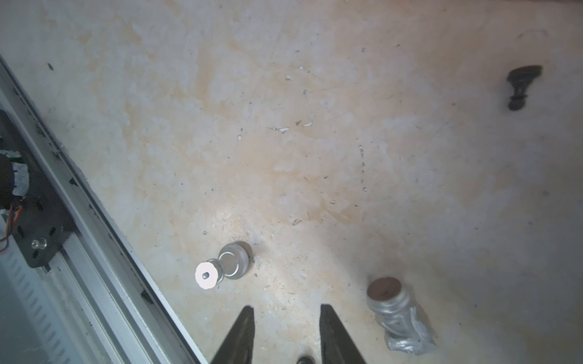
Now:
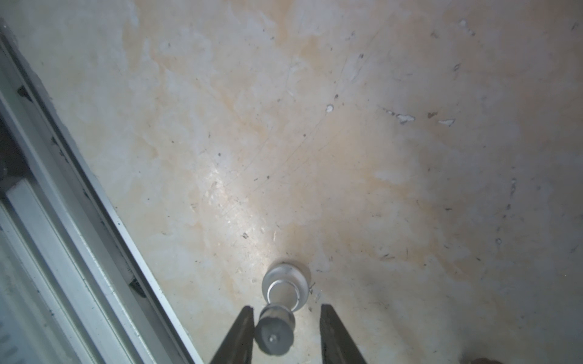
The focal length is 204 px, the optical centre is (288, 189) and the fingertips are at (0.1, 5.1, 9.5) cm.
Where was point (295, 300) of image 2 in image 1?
[236, 265]
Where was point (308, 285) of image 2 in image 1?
[249, 255]
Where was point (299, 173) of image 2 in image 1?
[230, 182]
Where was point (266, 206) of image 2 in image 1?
[214, 209]
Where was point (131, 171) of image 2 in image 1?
[132, 210]
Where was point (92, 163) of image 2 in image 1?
[110, 212]
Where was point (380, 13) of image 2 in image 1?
[255, 77]
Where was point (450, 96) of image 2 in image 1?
[305, 108]
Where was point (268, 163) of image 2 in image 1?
[211, 181]
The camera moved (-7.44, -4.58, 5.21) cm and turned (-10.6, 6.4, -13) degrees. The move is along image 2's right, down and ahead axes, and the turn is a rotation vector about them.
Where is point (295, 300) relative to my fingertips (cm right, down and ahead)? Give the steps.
Same point in image 1: (236, 265)
Lens distortion: small
Corrected for the turn = (236, 265) rotated by (10.6, -6.4, 13) degrees = (202, 211)
Disparity in x = 202 - 295 = -93 px
Pixels from centre = 202 - 288 = -86 px
Depth = (focal length * move right - pixels from centre * move ahead) / disparity = (204 * (-7.44) - (-86) * 5.21) / (-93) = (-1517.76 - (-448.06)) / (-93) = -1069.7 / (-93) = 11.5 cm
Right of the camera: about 0.4 cm
Down from the camera: about 5.8 cm
Offset = (right, down, depth) - fingertips = (0.4, 5.8, 11.5) - (0.1, 5.1, 9.5) = (0.3, 0.7, 2.0) cm
Between the fingers? maybe
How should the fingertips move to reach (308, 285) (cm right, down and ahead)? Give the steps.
Same point in image 1: (249, 255)
Lens distortion: small
Corrected for the turn = (249, 255) rotated by (10.6, -6.4, 13) degrees = (217, 204)
Disparity in x = 217 - 308 = -91 px
Pixels from centre = 217 - 288 = -71 px
Depth = (focal length * move right - pixels from centre * move ahead) / disparity = (204 * (-7.44) - (-71) * 5.21) / (-91) = (-1517.76 - (-369.91)) / (-91) = -1147.85 / (-91) = 12.6 cm
Right of the camera: about 1.3 cm
Down from the camera: about 5.5 cm
Offset = (right, down, depth) - fingertips = (1.3, 5.5, 12.6) - (0.1, 5.1, 9.5) = (1.2, 0.4, 3.1) cm
Between the fingers? no
